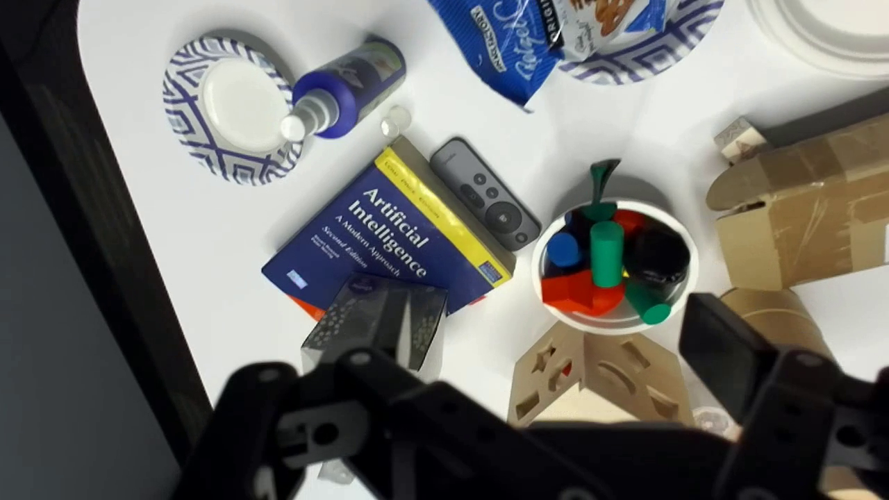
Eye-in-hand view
| the grey remote at (x=486, y=195) real-world length | 5.4 inches. |
| the grey remote at (x=486, y=195) width, estimated | 1.8 inches. |
| estimated depth of the grey remote at (x=486, y=195) | 20.9 inches. |
